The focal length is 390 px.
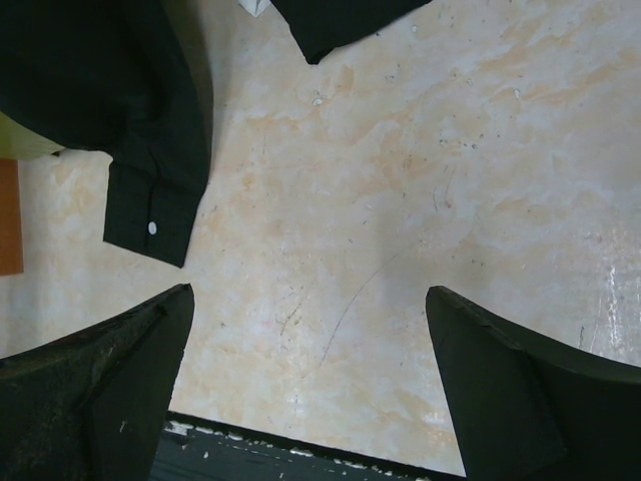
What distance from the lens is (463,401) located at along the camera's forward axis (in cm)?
11.6

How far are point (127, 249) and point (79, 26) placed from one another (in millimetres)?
213

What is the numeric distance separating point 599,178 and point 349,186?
0.508 ft

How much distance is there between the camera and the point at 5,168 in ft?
1.540

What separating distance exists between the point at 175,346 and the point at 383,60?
24.1 centimetres

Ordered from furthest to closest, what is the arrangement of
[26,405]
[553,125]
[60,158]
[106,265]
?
[60,158] → [106,265] → [553,125] → [26,405]

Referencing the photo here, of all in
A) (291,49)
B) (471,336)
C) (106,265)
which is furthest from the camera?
(106,265)

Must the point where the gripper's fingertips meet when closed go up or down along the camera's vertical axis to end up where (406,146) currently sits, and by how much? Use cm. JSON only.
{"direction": "up", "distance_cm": 8.8}

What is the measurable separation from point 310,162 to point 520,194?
14.9cm

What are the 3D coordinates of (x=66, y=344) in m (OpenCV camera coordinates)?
(-0.059, 0.023, 0.090)

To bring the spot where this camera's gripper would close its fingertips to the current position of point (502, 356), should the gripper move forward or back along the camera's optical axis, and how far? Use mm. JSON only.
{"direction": "back", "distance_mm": 57}

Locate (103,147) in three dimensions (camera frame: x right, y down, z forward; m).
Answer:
(-0.211, -0.093, 0.378)

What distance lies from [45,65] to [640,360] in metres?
0.390

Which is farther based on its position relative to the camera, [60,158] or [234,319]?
[60,158]

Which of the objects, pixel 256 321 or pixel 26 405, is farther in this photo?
pixel 256 321

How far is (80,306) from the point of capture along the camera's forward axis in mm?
427

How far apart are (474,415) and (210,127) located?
314 millimetres

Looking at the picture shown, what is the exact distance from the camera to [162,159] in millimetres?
354

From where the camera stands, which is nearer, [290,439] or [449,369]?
[449,369]

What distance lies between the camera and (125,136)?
358mm

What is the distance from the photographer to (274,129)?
318 millimetres

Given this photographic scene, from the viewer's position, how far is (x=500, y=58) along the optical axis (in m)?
0.246

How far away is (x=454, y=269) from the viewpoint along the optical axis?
0.258 metres

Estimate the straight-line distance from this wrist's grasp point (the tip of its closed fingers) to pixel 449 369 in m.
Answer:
0.055

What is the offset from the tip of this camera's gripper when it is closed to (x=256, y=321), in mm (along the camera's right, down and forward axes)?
(-49, 44, 176)

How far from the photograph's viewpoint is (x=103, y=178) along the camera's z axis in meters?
0.409

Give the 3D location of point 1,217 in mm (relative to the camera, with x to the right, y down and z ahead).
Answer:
(-379, -31, 460)
